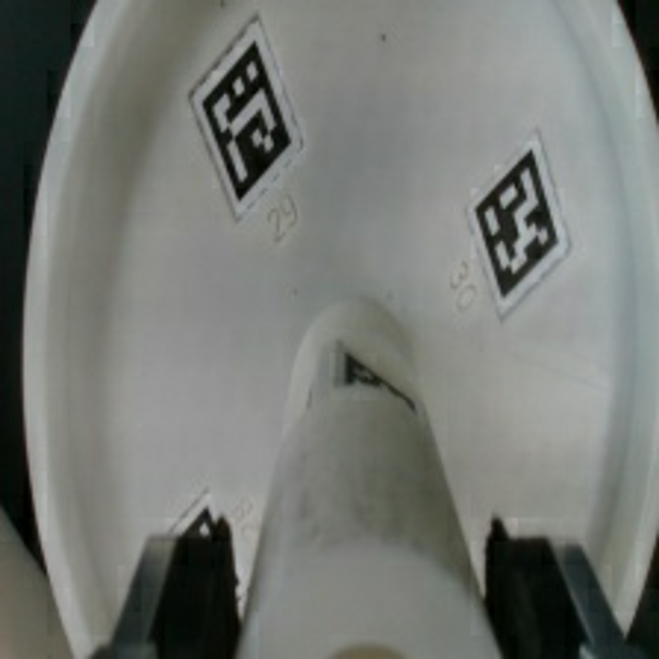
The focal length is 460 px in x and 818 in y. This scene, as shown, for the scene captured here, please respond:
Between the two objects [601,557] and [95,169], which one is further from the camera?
[601,557]

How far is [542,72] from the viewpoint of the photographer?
0.141 m

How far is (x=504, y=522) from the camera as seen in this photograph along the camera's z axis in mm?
165

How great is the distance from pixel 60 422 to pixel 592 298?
173 millimetres

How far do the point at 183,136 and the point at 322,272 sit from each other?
49 millimetres

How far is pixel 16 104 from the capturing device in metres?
0.147

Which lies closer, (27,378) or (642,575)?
(27,378)

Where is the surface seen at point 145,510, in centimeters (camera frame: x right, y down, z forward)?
(-6.5, 3.6, 16.1)

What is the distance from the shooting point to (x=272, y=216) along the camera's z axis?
150 mm

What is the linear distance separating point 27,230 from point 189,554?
106 mm

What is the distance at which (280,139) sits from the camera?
14.7cm

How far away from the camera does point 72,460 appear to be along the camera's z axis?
0.150 meters

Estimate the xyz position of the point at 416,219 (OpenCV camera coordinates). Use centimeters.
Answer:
(2.7, -1.9, 15.1)

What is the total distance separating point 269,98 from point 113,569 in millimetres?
103

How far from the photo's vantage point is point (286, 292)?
6.04 inches

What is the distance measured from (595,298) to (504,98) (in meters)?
0.049

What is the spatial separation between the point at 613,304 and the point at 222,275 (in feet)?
0.422

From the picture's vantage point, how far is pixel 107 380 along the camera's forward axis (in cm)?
15.1

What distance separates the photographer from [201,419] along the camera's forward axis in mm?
158

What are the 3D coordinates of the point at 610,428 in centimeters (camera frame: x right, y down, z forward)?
(9.5, 2.0, 16.0)
